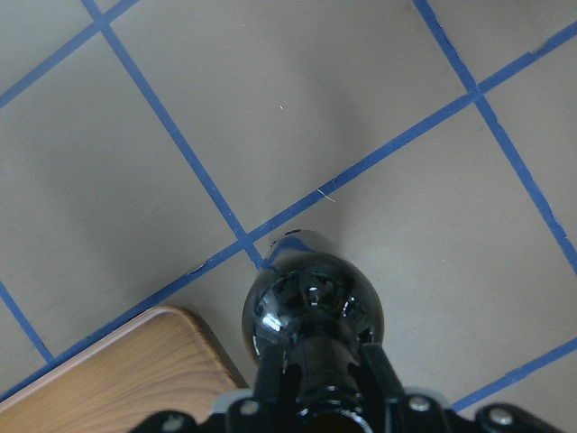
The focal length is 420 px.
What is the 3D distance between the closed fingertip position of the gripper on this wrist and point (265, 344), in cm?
4.5

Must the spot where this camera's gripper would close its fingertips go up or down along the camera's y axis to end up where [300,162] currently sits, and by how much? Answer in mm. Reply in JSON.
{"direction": "up", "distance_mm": 106}

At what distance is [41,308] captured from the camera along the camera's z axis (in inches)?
16.58

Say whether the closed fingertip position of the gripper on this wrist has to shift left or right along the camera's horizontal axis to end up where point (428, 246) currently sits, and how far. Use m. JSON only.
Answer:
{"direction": "right", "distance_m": 0.111}

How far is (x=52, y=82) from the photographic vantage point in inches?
15.41

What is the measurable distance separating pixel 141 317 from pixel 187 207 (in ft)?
0.389

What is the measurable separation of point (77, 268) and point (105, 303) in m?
0.044

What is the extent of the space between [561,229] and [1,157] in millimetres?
528

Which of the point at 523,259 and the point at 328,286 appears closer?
the point at 328,286

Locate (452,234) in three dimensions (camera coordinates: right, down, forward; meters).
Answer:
(0.142, 0.019, 0.375)

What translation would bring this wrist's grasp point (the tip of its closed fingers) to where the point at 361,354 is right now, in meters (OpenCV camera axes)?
(0.012, -0.012, -0.015)

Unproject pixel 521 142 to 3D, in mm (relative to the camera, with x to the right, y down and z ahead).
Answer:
(197, -62, 359)

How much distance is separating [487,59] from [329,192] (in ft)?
0.576

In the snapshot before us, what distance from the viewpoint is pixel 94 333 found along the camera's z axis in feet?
1.374

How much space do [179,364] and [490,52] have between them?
40.4 centimetres

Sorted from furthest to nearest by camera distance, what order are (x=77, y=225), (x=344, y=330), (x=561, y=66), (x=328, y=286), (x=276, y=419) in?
(x=77, y=225), (x=561, y=66), (x=328, y=286), (x=344, y=330), (x=276, y=419)

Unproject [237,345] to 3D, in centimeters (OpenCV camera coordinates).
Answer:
(-5.5, 12.9, 40.6)

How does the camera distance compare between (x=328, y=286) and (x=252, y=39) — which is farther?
(x=252, y=39)

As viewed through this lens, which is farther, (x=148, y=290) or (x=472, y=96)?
(x=148, y=290)

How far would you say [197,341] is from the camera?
40.6 centimetres

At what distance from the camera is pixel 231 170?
1.266ft

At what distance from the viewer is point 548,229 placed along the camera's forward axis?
36.6cm

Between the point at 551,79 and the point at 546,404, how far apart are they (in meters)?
0.294

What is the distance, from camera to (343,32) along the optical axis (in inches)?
14.25

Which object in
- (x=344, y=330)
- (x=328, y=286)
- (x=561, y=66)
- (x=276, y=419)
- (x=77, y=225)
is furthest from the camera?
(x=77, y=225)

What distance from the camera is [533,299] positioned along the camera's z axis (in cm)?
37.5

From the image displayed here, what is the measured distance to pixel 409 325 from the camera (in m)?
0.388
